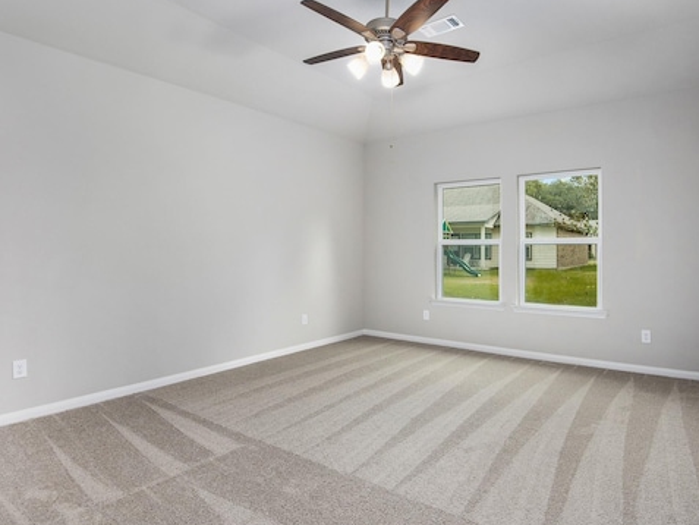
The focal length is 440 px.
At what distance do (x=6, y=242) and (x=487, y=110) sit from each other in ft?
14.7

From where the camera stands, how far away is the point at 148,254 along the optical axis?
3978mm

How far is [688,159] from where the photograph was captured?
12.4 feet

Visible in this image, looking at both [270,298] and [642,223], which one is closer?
[642,223]

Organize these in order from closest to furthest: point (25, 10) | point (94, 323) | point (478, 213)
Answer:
point (25, 10) < point (94, 323) < point (478, 213)

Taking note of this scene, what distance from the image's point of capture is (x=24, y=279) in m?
3.33

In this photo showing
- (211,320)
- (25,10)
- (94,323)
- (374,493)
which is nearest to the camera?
(374,493)

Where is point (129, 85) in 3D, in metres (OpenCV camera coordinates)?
(-1.80, -1.47, 3.79)

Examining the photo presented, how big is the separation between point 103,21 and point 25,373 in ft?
8.36

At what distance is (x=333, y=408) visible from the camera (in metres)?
3.39

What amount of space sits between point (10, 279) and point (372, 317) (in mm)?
3958

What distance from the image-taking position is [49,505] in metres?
2.23

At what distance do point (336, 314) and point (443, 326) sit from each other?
1.39 m

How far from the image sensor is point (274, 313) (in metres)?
5.01

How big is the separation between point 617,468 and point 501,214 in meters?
3.16

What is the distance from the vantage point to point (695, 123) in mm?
3752

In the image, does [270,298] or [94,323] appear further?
[270,298]

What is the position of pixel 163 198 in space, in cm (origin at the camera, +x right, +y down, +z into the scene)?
(-163, -57, 406)

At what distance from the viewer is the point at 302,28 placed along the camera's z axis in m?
3.56

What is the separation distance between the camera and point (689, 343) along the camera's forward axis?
12.6ft

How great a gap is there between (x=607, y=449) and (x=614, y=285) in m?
2.20

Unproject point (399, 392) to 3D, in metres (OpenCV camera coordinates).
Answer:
(0.43, 1.08, 3.71)

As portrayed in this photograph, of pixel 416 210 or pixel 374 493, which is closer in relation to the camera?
pixel 374 493
